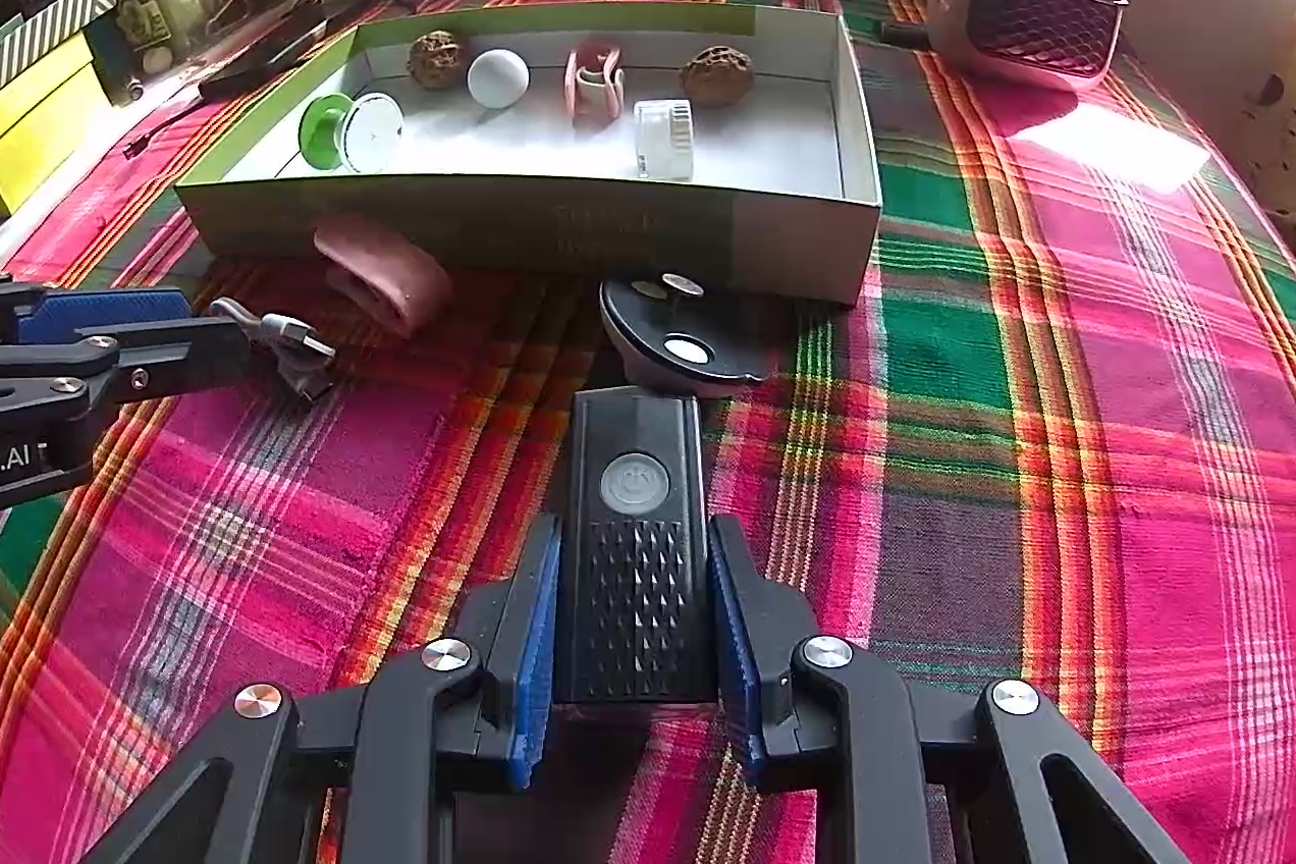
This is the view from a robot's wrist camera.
Query: To photograph it on a seamless paper sweep, which of the round power button located at (x=634, y=486) or the black remote would need the longer sheet?
Result: the black remote
Query: A list sorted from nearest to farthest from the camera puts the round power button located at (x=634, y=486) before the white ball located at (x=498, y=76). Is that order wrong or correct?
Result: correct
Query: A shout from the camera bounces off each object. Which of the white ball or the black remote sends its echo back slower?
Result: the white ball
